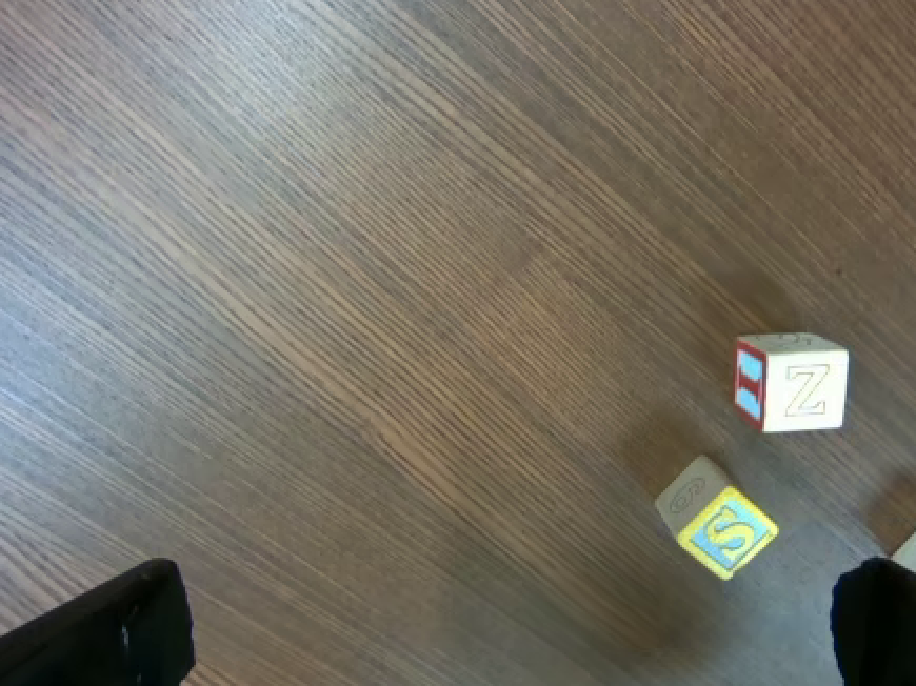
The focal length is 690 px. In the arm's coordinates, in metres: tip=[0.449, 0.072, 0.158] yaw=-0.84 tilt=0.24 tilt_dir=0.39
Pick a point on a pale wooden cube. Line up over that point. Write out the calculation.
Pale wooden cube: pixel (790, 381)
Where the gripper would land: (487, 343)
Error right in the image ≈ 0.107 m
Error up in the image ≈ -0.008 m
Image right, in the arm's axes = (cos(yaw), sin(yaw)) = (cos(-0.84), sin(-0.84)) = (0.667, -0.745)
Image up, in the arm's axes = (-sin(yaw), cos(yaw)) = (0.745, 0.667)
Move = error right × image right + error up × image up = 0.107 × (0.667, -0.745) + (-0.008) × (0.745, 0.667) = (0.065, -0.085) m
New position = tip + move = (0.449, 0.072) + (0.065, -0.085) = (0.514, -0.013) m
Length of the move = √(0.065² + (-0.085)²) = 0.107 m
Already lined up (within 0.02 m)? 0.107 ≥ 0.02, so no
